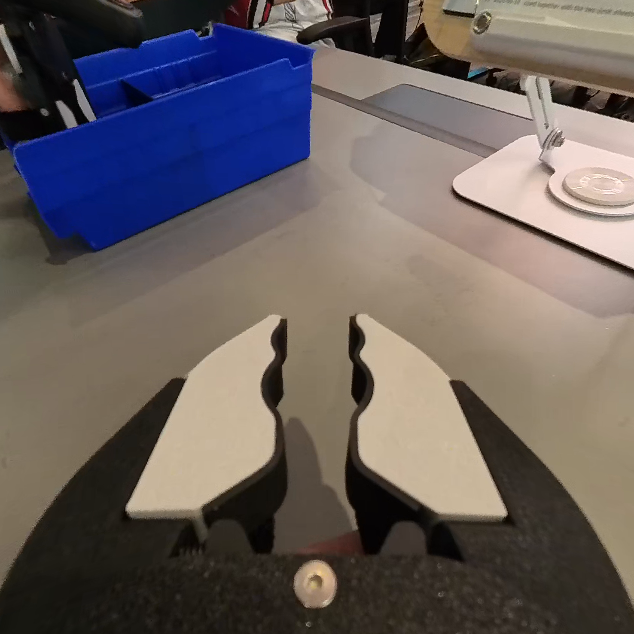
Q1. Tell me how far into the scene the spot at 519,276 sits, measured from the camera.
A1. 27.6 cm

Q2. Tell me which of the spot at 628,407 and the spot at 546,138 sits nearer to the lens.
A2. the spot at 628,407

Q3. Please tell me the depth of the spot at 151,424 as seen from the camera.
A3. 7.8 cm

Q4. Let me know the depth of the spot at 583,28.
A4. 21.4 cm

